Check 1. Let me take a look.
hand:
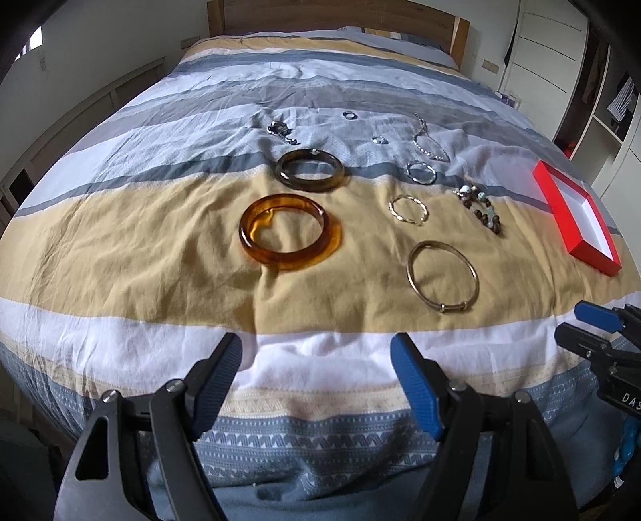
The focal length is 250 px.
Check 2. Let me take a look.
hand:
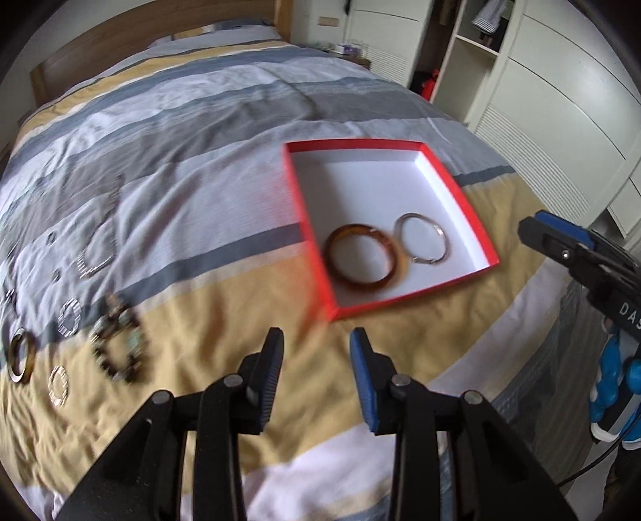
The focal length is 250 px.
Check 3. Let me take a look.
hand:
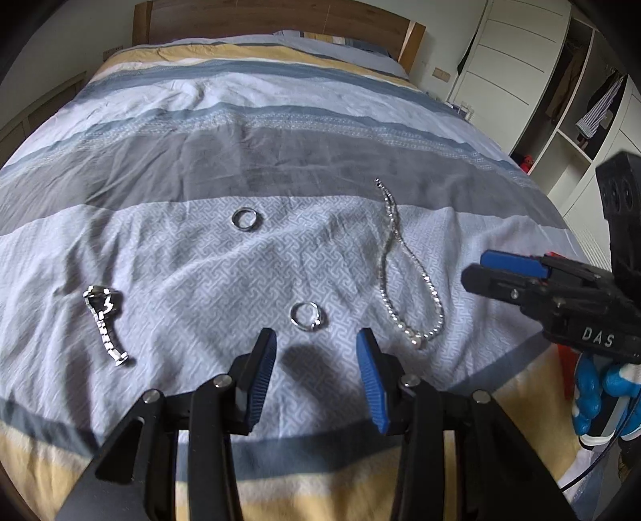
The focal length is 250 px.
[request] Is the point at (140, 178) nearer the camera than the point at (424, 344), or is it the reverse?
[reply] the point at (424, 344)
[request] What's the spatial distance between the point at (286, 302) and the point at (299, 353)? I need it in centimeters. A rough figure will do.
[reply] 3 centimeters
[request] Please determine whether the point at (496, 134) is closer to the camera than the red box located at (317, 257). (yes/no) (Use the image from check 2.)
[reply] no
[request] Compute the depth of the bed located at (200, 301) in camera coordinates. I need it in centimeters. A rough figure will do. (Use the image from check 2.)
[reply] 20 centimeters
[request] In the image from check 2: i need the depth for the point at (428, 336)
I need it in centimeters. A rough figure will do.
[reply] 21 centimeters
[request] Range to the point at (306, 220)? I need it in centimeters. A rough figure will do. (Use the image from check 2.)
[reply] 21 centimeters
